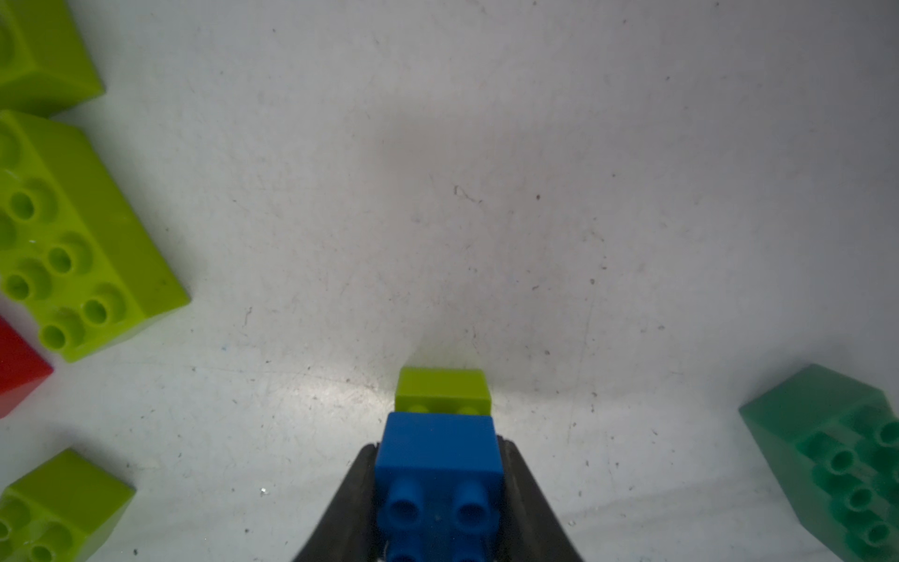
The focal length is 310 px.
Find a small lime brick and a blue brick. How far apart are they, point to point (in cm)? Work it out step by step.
Small lime brick: pixel (441, 389), depth ≈ 10.4 cm
Blue brick: pixel (437, 463), depth ≈ 7.8 cm
Difference in the image plane ≈ 0.9 cm
Depth difference = 10.4 - 7.8 = 2.6 cm
Total distance = √(difference in the image plane² + depth difference²) = √(0.9² + 2.6²) = 2.8 cm
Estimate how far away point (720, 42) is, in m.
0.099
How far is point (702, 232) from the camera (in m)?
0.109
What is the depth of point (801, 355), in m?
0.117
